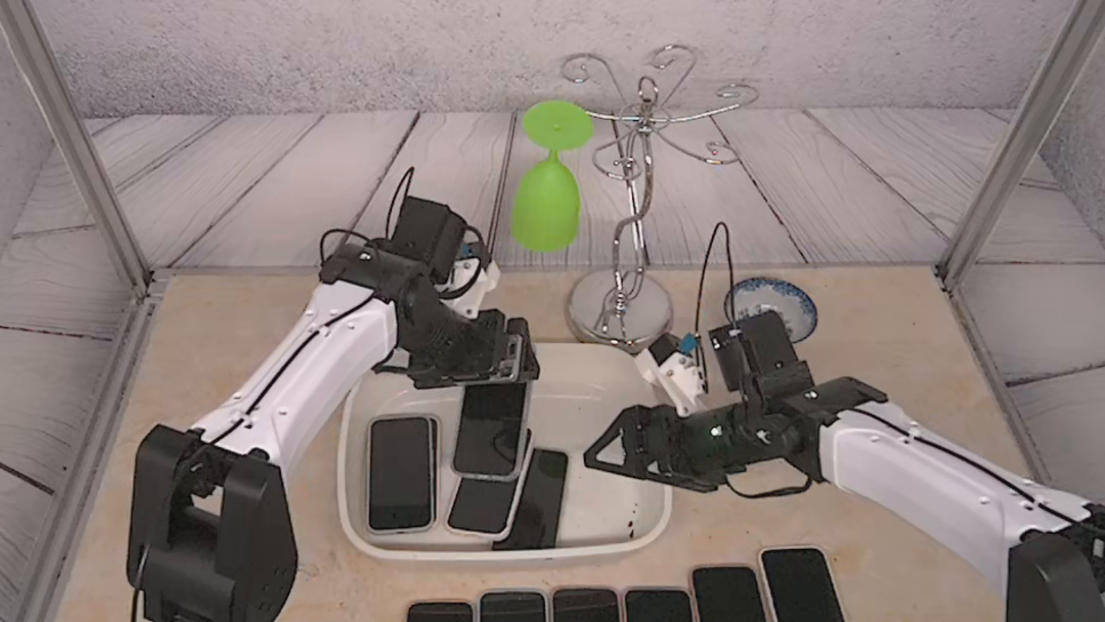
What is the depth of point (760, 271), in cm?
124.6
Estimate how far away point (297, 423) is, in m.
0.57
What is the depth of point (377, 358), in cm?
66.3
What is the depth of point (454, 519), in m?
0.97
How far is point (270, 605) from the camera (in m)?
0.56
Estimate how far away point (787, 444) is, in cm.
66.8
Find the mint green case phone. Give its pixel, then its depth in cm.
(405, 467), 98.3 cm
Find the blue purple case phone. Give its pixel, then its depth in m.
(813, 621), 0.901 m
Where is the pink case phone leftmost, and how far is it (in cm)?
(529, 526), 95.9 cm
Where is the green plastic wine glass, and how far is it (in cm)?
(544, 215), 99.4 cm
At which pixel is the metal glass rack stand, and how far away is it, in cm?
(626, 308), 117.4 cm
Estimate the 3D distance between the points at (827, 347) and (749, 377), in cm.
46.7
